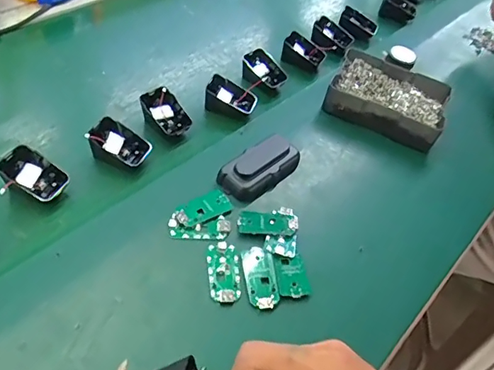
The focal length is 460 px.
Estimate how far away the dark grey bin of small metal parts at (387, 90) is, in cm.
66.5
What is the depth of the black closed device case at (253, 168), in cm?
55.1
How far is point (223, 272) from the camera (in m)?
0.46
